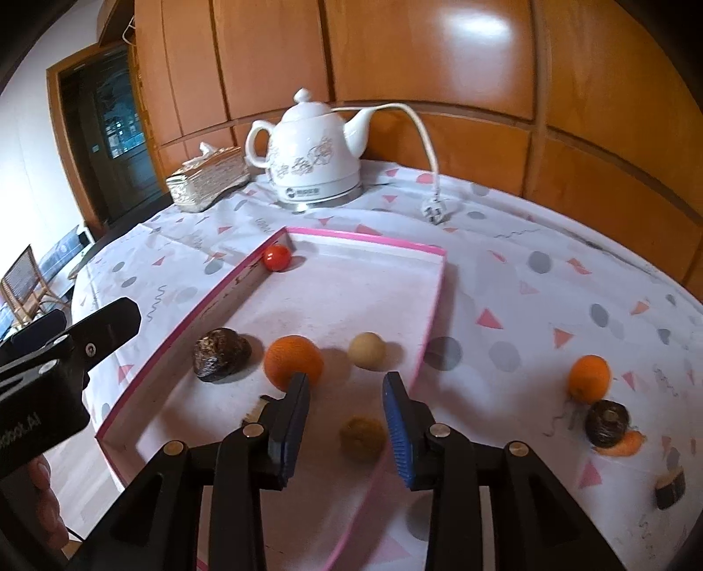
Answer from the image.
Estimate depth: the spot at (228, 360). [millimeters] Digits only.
182
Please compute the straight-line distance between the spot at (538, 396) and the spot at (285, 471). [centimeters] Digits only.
19.3
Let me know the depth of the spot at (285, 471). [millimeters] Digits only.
68
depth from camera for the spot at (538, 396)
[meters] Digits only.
0.162
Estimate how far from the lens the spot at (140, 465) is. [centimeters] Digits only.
13.6
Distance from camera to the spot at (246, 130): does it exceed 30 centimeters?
Yes
